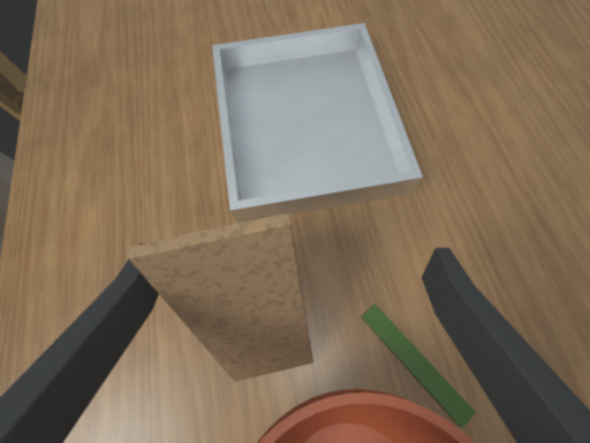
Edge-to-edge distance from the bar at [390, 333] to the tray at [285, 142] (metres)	0.072
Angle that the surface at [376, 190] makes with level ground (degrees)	89
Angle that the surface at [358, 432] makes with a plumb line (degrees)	89
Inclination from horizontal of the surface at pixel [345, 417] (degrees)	53
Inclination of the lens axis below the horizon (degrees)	69
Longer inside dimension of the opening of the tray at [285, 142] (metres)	0.140
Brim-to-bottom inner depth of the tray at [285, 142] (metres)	0.020
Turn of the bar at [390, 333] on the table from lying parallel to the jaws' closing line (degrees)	49
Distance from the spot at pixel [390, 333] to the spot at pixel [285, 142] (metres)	0.156
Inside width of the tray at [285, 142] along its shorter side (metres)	0.118
